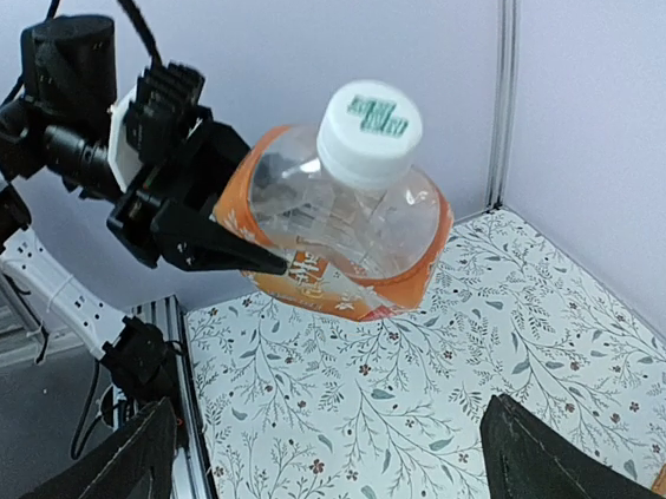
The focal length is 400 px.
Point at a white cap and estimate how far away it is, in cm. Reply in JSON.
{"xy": [372, 129], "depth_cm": 10.9}
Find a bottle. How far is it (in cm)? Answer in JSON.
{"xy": [359, 247], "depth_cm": 15.1}
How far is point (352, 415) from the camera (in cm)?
49.7
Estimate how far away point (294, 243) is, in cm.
16.4
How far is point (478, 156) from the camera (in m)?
0.82
